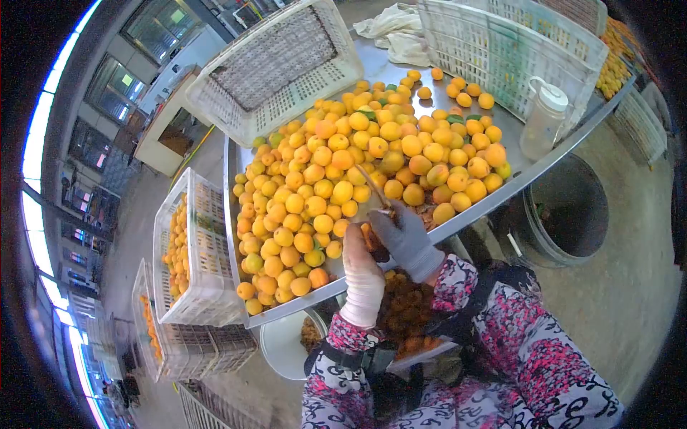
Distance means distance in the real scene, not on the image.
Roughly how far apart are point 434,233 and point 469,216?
0.246 feet

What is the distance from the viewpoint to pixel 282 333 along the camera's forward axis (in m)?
0.689

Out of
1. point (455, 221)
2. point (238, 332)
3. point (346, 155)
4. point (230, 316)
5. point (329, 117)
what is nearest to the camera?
point (455, 221)

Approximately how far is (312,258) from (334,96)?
0.571 meters

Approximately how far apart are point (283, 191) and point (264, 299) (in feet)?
0.861

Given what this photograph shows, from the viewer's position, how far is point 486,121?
0.426 metres

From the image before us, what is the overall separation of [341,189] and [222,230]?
19.32 inches

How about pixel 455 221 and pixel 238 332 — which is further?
pixel 238 332

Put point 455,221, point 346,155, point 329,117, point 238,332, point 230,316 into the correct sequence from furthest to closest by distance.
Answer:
1. point 238,332
2. point 230,316
3. point 329,117
4. point 346,155
5. point 455,221

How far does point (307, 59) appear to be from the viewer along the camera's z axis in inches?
28.06

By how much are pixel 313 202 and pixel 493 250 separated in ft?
2.102

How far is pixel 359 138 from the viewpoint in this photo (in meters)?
0.462

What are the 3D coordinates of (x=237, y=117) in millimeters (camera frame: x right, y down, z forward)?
(-463, -384, 709)

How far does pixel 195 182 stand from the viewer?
0.646m

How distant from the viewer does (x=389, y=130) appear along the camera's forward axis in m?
0.433

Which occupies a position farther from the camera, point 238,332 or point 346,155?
point 238,332

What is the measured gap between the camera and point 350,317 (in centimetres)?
27.9

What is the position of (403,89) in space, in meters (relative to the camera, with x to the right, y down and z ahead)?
(0.139, -0.359, 0.541)

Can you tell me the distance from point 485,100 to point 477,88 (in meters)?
0.073

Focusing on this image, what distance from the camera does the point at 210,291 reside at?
1.621 ft

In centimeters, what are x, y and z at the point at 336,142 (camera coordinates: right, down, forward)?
(-4.1, -15.8, 45.4)

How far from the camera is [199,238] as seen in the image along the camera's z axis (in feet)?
1.792
